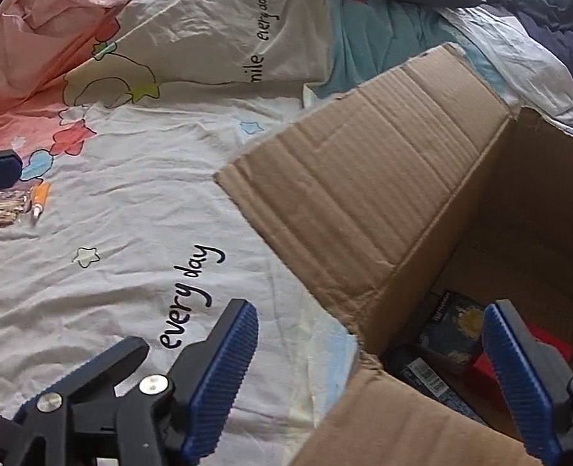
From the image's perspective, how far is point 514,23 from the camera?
0.567 meters

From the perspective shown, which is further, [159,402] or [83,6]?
[83,6]

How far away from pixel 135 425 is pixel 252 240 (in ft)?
1.038

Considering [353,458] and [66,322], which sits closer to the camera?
[353,458]

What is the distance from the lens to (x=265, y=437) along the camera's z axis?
26.3 cm

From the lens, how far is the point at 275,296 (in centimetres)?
34.0

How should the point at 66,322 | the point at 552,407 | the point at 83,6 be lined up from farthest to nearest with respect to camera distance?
the point at 83,6 > the point at 66,322 > the point at 552,407

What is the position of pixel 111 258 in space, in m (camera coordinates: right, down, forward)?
(-0.180, 0.027, 0.369)

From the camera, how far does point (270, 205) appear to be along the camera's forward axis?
0.153 m

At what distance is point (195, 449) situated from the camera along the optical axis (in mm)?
72

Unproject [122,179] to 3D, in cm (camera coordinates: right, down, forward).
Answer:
(-20.3, -6.0, 44.5)

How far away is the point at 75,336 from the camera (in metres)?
0.311

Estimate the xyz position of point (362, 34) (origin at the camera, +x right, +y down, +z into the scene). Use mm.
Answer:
(107, -307, 542)

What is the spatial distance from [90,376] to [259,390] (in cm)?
20.4

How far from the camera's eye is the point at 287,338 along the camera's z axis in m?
0.312

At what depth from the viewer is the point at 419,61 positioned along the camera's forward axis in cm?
23.5

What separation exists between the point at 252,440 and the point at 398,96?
256mm

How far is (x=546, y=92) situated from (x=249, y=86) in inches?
19.20

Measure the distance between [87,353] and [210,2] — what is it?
51.2cm

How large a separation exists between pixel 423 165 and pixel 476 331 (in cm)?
16.4

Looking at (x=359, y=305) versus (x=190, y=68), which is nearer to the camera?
(x=359, y=305)

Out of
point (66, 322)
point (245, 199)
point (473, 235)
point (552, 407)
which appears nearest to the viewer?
point (552, 407)

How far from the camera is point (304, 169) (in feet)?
0.538
